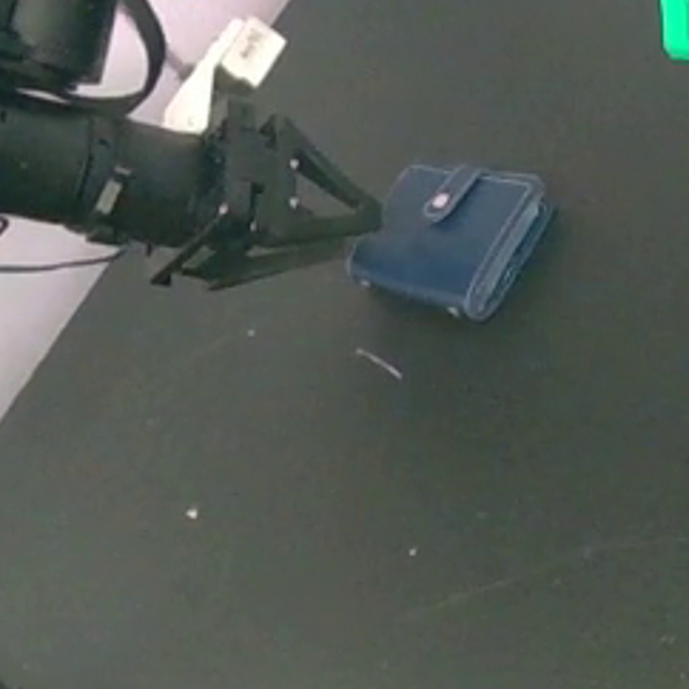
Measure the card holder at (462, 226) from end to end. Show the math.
Physical size: about 8.0 cm
Edges: (418, 301), (484, 169)
Size in pixels = sqrt((484 - 418)^2 + (301 - 169)^2) = 148 px
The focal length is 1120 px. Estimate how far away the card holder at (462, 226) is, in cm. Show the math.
Depth = focal length * physical size / size in pixels = 1120 * 8.0 / 148 = 60.5 cm
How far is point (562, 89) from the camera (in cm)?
63.1
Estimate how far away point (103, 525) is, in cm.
63.1
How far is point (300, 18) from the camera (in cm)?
87.7
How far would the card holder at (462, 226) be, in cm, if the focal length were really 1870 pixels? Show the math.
Depth = focal length * physical size / size in pixels = 1870 * 8.0 / 148 = 101.1 cm
